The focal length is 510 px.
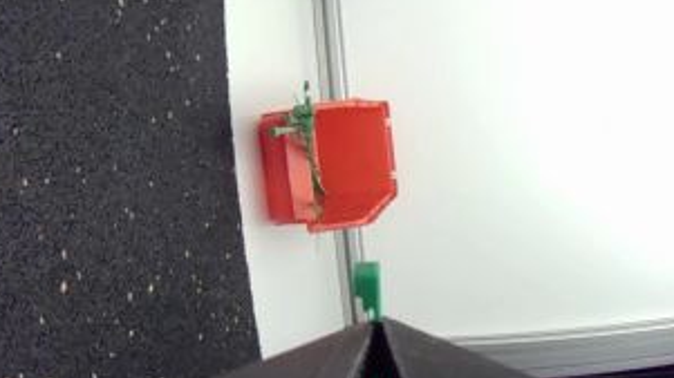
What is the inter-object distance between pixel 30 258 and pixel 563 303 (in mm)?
819

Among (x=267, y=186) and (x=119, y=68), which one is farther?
(x=267, y=186)

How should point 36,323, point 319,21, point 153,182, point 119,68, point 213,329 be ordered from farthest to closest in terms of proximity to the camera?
point 319,21
point 213,329
point 153,182
point 119,68
point 36,323

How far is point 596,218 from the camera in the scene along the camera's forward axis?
0.784m

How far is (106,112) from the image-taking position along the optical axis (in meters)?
0.326

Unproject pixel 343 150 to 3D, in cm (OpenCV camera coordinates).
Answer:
(1.0, -5.7, 75.8)

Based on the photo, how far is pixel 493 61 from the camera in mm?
805

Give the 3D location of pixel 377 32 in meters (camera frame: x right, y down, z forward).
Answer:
(0.068, -0.273, 0.854)

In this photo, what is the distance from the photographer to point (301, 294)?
69.8 cm

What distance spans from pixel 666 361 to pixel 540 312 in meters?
0.261

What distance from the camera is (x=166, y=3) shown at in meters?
0.398

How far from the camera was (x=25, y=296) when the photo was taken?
0.799ft

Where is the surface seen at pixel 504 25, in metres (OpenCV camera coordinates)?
(0.279, -0.277, 0.792)

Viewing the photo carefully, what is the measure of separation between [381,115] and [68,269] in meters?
0.537

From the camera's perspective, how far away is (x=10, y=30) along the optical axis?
0.239 m

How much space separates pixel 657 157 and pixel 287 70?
626mm

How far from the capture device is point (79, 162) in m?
0.298

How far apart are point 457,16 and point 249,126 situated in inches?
17.39

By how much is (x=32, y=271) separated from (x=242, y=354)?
27.7cm

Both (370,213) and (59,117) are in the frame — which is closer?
(59,117)

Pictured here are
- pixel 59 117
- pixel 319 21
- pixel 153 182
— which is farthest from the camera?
pixel 319 21

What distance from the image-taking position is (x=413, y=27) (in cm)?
83.6

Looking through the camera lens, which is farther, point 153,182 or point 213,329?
point 213,329
